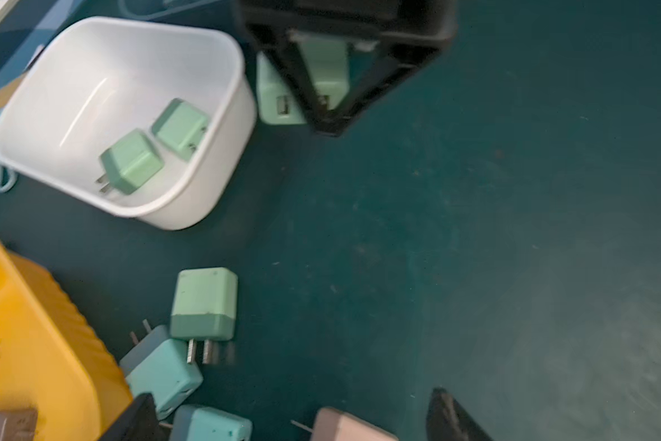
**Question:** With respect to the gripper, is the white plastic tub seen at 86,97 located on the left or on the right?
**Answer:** left

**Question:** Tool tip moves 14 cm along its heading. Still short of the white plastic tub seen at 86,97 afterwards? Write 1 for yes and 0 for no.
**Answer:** 1

